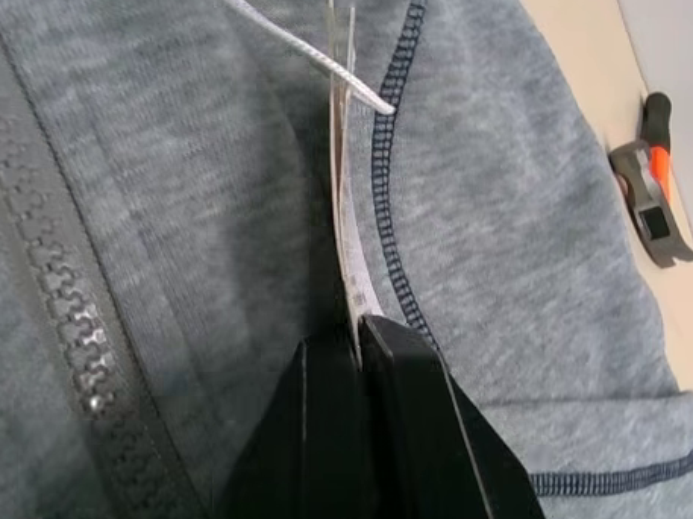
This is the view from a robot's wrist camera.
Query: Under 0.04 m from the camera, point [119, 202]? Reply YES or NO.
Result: NO
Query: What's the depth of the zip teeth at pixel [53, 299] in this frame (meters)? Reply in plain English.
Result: Depth: 0.070 m.
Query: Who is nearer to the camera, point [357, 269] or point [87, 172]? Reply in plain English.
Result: point [87, 172]
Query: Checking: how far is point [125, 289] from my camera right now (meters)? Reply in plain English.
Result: 0.077 m from the camera.
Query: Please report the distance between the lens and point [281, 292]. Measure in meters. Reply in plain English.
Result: The camera is 0.093 m from point [281, 292].
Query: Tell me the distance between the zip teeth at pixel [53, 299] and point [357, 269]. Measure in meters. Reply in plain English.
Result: Estimated: 0.050 m.
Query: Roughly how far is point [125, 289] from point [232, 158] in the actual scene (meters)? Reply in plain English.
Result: Roughly 0.028 m in a straight line.
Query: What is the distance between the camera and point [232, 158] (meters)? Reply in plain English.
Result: About 0.093 m from the camera.
